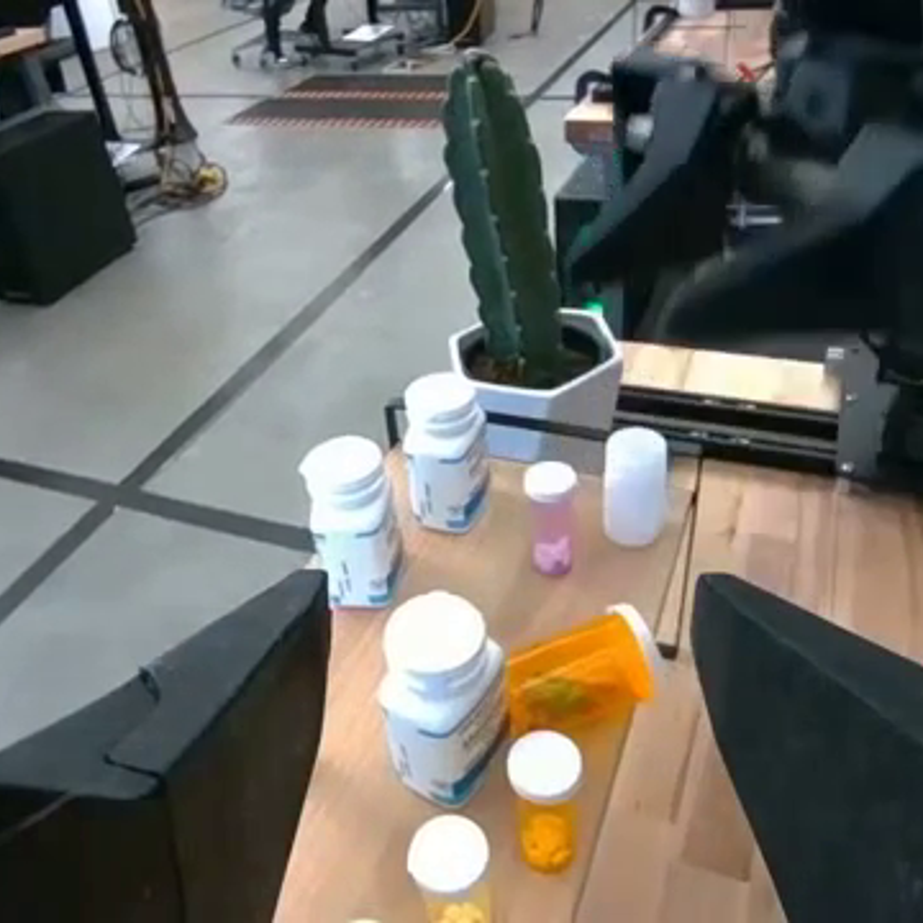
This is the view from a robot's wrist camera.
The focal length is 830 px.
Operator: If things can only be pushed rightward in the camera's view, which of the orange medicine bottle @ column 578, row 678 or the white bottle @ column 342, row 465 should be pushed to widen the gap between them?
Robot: The orange medicine bottle
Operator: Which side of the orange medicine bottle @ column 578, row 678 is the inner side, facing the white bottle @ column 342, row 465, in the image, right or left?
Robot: Left
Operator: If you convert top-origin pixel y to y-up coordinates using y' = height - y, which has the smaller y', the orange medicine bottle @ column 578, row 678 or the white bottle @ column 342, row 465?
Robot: The orange medicine bottle
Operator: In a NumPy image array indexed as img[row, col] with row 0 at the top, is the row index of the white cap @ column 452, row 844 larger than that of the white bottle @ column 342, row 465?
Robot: Yes
